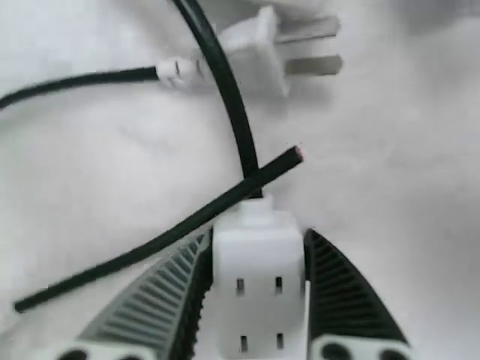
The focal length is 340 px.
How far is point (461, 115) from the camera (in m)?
0.109
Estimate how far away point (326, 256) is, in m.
0.111
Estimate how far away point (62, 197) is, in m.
0.132
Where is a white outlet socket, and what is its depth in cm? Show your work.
Location: (259, 297)
Edges: (212, 277), (305, 277)
Apparent span = 305 - 212 = 93 px
Physical span ≈ 3.1 cm
Depth = focal length × physical span / apparent span = 340 × 3.1 / 93 = 11.3 cm
